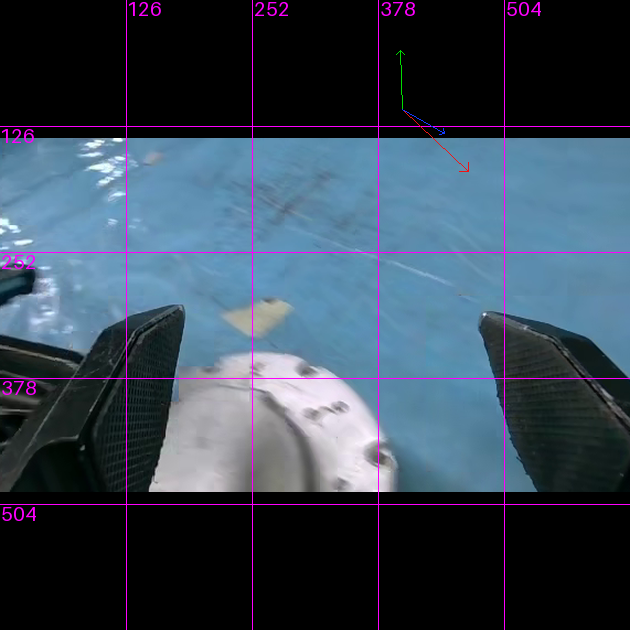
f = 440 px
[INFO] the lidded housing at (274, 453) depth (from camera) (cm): 11.8
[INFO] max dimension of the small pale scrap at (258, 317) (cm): 3.0
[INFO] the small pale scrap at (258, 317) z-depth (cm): 20.8
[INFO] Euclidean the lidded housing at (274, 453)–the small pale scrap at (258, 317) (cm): 9.5
